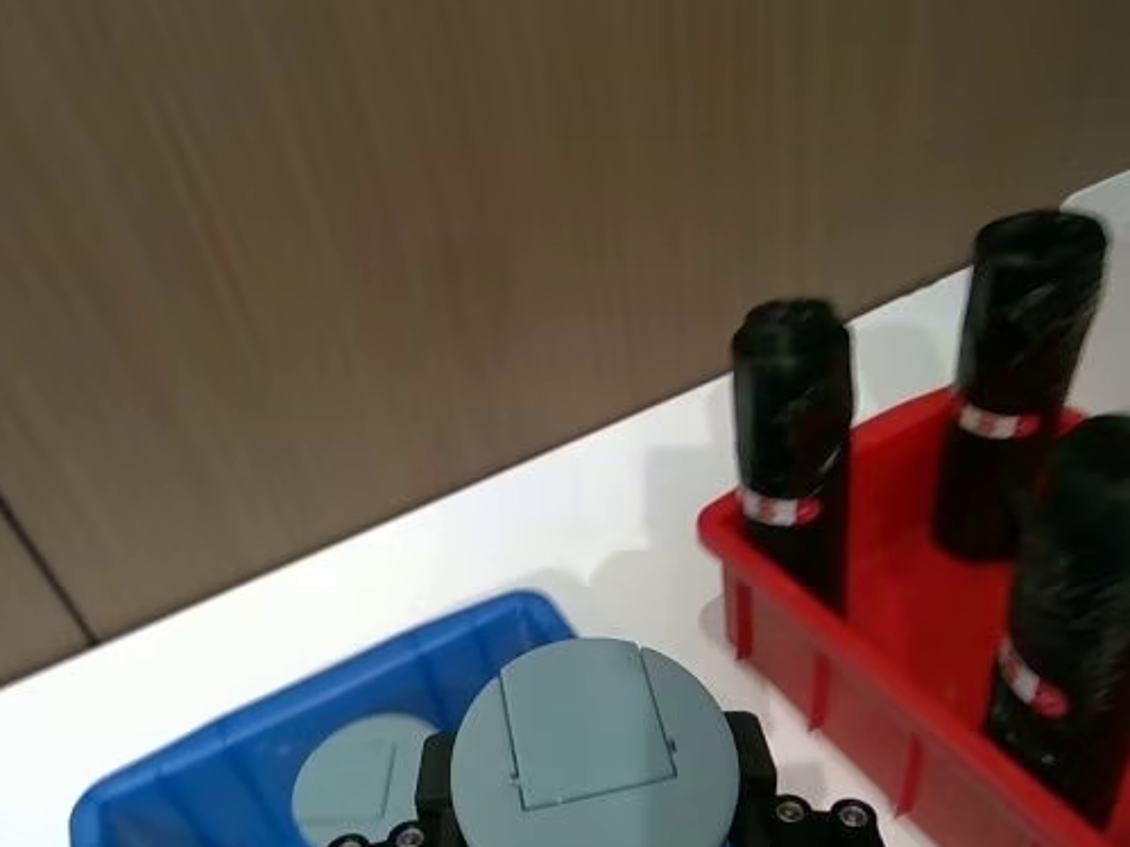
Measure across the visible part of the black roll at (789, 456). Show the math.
Actual span ≈ 3.8 cm
Endpoints: (739, 459), (848, 453)
Span in the image = √((848 - 739)² + (459 - 453)²) = 109 px
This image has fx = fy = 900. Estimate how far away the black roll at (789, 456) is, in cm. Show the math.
Depth = focal length · actual span / span in the image = 900 · 3.8 / 109 = 31.4 cm
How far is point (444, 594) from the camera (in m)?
0.46
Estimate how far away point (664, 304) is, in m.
0.54
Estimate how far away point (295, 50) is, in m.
0.38
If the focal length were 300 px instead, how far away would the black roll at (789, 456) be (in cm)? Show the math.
Depth = focal length · actual span / span in the image = 300 · 3.8 / 109 = 10.5 cm
